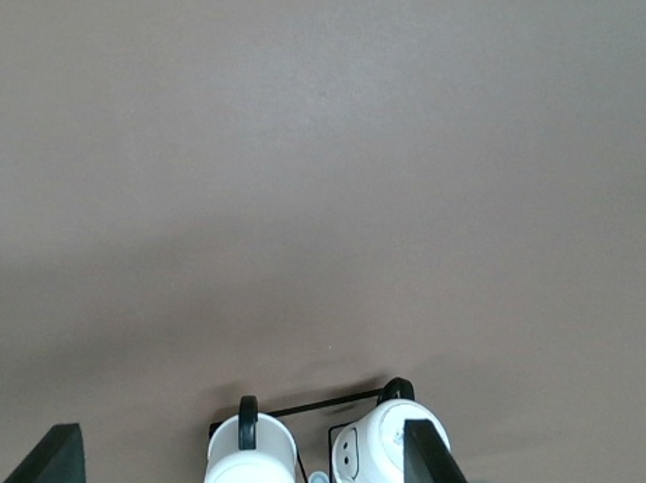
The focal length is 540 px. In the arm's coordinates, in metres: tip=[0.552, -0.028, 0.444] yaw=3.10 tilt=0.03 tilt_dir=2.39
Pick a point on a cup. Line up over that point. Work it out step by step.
Cup: at (251, 472)
Going straight down, the gripper lands at: (257, 232)
Gap right in the image ≈ -0.007 m
Gap up in the image ≈ -0.198 m
Image right, in the arm's axes = (cos(yaw), sin(yaw)) = (cos(3.10), sin(3.10)) = (-0.999, 0.042)
Image up, in the arm's axes = (-sin(yaw), cos(yaw)) = (-0.042, -0.999)
Move = gap right × image right + gap up × image up = -0.007 × (-0.999, 0.042) + (-0.198) × (-0.042, -0.999) = (0.015, 0.198) m
Goal = tip + move = (0.552, -0.028) + (0.015, 0.198) = (0.567, 0.170) m
Distance to move = √(0.015² + 0.198²) = 0.199 m
Already lined up (within 0.02 m)? 0.199 ≥ 0.02, so no
